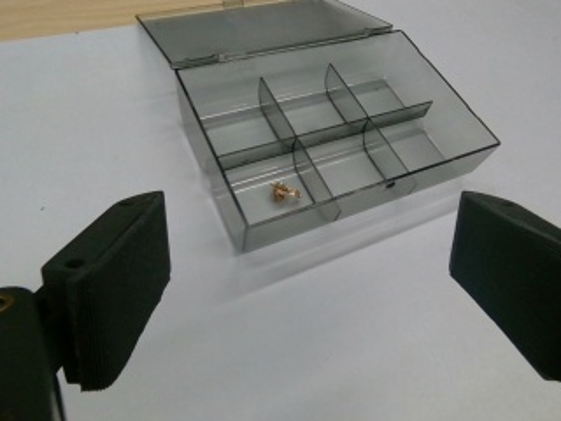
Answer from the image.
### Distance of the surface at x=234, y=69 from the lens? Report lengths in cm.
26.1 cm

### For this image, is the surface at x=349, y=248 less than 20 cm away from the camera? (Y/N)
N

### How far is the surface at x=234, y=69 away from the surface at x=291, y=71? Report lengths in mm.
48 mm

